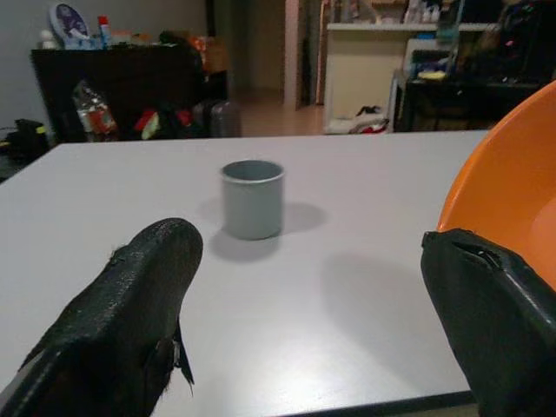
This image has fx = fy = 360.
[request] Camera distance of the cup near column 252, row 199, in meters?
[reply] 0.38 m or so.
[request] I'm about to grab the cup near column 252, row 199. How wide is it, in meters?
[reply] roughly 0.07 m
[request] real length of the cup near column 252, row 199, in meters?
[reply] Around 0.10 m long.
